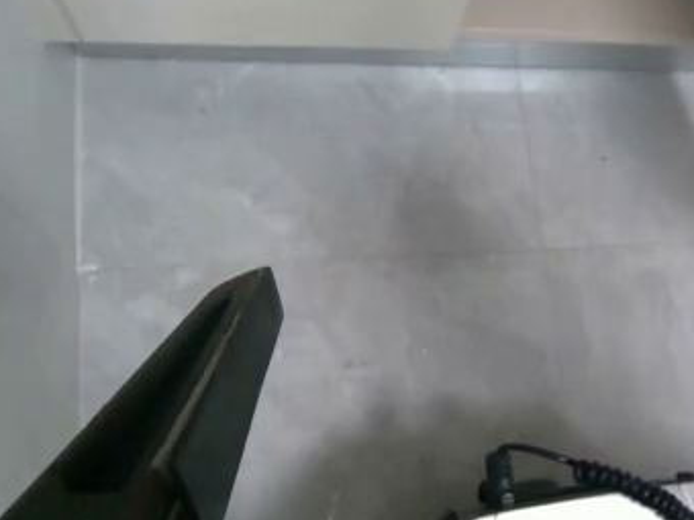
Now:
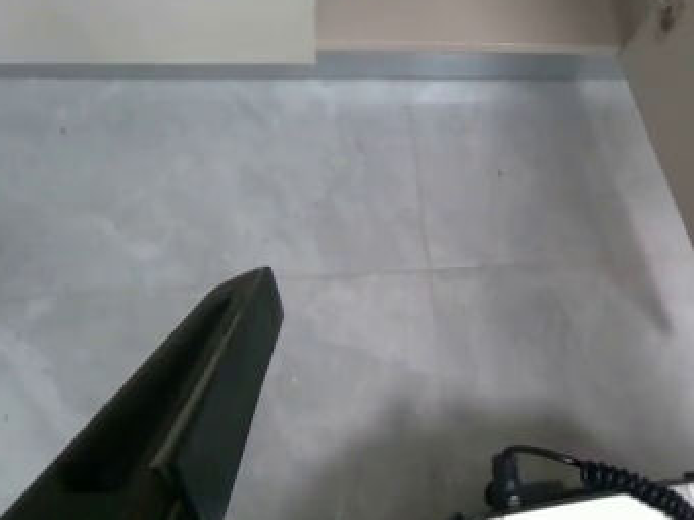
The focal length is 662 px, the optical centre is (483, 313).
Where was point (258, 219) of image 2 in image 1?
[384, 198]
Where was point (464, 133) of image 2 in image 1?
[571, 120]
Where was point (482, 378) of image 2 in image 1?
[594, 352]
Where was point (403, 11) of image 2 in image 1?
[533, 1]
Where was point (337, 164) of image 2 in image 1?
[456, 147]
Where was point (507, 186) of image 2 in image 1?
[611, 171]
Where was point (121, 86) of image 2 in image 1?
[254, 69]
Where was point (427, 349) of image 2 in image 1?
[543, 324]
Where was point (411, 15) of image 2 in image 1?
[541, 5]
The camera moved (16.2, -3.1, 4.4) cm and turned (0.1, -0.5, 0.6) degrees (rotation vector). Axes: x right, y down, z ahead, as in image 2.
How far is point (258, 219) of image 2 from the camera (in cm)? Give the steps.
In image 1: (384, 198)
Lens distortion: small
Without the rotation = (384, 198) rotated by (-0.1, 0.5, -0.6) degrees = (389, 200)
Parallax in x = 389 - 258 = 131 px
Pixels from centre = 389 - 483 = -94 px
Depth = (focal length · move right - pixels from centre · move ahead) / parallax = (662 · 16.2 - (-94) · 4.4) / 131 = (10724.4 - (-413.6)) / 131 = 11138 / 131 = 85.0 cm
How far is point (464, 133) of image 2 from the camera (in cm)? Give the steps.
In image 1: (571, 120)
Lens distortion: small
Without the rotation = (571, 120) rotated by (-0.1, 0.5, -0.6) degrees = (575, 120)
Parallax in x = 575 - 464 = 111 px
Pixels from centre = 575 - 483 = 92 px
Depth = (focal length · move right - pixels from centre · move ahead) / parallax = (662 · 16.2 - 92 · 4.4) / 111 = (10724.4 - 404.8) / 111 = 10319.6 / 111 = 93.0 cm
